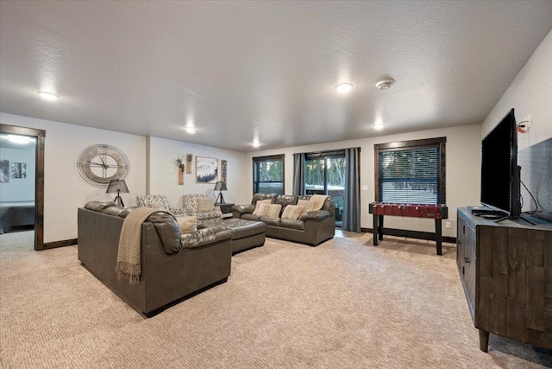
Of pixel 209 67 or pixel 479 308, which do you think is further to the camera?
pixel 209 67

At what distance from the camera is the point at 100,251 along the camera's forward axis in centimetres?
285

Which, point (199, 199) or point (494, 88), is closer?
point (494, 88)

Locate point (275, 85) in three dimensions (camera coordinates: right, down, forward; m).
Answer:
(-0.01, -1.19, 2.73)

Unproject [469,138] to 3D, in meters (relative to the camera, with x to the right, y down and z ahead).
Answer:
(3.87, -0.91, 4.56)

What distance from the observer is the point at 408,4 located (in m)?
1.50

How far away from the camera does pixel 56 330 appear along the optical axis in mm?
1928

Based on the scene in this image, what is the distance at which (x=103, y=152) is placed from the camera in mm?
5016

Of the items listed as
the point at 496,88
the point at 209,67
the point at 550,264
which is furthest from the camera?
the point at 496,88

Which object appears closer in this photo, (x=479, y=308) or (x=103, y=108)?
(x=479, y=308)

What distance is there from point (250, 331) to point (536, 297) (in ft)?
6.70

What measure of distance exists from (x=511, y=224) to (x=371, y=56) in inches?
68.9

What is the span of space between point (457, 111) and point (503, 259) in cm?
308

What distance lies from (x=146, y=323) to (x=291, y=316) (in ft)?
4.26

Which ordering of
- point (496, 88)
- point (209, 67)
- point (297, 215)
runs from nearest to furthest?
point (209, 67) → point (496, 88) → point (297, 215)

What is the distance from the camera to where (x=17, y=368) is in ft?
5.00

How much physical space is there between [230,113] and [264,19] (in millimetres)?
2316

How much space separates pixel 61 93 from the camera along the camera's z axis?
9.88 ft

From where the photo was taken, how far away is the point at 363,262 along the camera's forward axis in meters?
3.64

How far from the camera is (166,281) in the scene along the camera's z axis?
2.23m

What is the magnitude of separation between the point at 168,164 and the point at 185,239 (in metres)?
4.24

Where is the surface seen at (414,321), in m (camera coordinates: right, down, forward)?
(1.25, 1.24, 2.06)

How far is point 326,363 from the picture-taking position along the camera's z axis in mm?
1576
